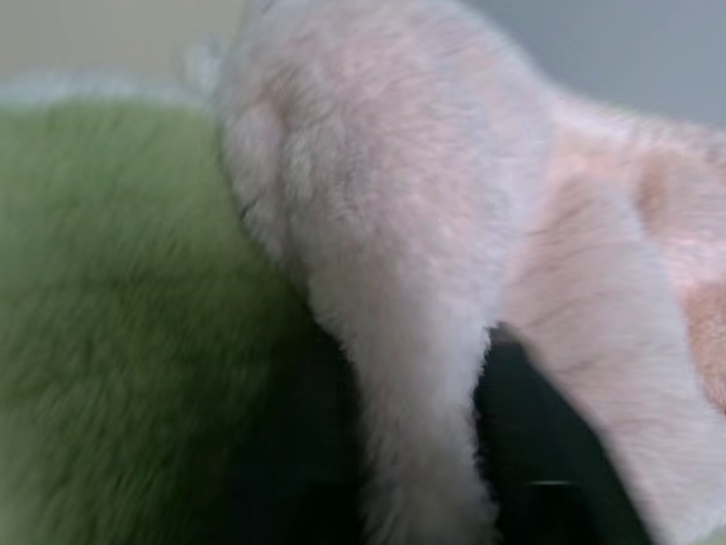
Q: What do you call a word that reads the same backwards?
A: A palindrome
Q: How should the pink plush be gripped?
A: Squeeze its soft body gently and lift slowly, without tugging on the thin parts.
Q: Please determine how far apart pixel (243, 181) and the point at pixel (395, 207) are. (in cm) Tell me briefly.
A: It comes to 2.8 cm.
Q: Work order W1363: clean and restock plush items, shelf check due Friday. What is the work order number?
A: The work order number is W1363.
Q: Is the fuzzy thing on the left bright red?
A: No, the fuzzy thing on the left is green.
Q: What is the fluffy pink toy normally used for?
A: Cuddling and play
